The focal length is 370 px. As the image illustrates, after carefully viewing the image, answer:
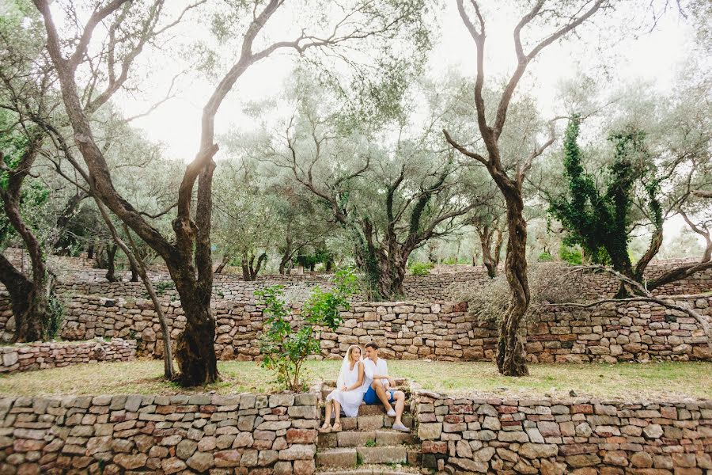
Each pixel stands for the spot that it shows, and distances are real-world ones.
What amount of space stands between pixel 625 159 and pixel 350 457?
13.5 meters

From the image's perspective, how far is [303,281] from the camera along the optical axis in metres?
18.9

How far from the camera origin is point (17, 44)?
8.33 m

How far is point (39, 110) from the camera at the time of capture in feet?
24.8

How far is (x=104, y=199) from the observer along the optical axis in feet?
20.5

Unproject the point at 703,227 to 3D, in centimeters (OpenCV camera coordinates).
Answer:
(1239, -35, 1303)

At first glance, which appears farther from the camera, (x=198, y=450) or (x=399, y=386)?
(x=399, y=386)

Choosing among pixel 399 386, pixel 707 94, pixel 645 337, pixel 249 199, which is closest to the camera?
pixel 399 386

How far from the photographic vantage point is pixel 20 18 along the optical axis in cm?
948

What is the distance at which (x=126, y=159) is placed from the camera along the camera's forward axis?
11617 millimetres

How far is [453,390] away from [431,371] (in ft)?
5.88

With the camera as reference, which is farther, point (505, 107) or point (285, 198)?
point (285, 198)

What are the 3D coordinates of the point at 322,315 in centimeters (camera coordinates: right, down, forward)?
(-58, 134, 627)

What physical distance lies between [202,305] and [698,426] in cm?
812

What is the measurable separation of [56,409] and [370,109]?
8.70m

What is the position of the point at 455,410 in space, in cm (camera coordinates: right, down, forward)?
(156, 271, 574)

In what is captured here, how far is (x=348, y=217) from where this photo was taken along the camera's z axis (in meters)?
15.6

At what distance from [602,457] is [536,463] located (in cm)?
101

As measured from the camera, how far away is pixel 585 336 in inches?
361

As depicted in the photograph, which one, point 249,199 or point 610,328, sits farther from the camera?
point 249,199

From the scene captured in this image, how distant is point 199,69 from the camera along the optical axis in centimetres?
969

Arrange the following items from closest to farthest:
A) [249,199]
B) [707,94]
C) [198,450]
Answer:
[198,450] → [707,94] → [249,199]

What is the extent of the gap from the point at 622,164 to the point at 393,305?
992 centimetres
